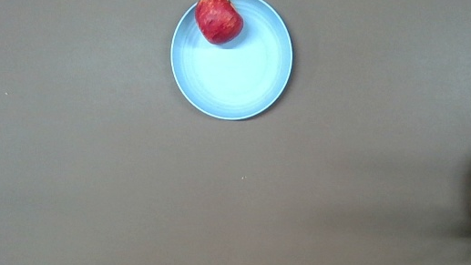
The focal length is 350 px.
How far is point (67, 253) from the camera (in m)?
0.691
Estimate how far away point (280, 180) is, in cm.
63.4
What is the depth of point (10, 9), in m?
0.596
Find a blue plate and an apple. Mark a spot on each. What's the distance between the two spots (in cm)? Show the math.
Blue plate: at (234, 79), depth ≈ 59.3 cm
Apple: at (220, 22), depth ≈ 51.6 cm
Gap across the image ≈ 6.4 cm
Depth gap = 59.3 − 51.6 = 7.7 cm
Distance = √(gap across the image² + depth gap²) = √(6.4² + 7.7²) = 10.0 cm
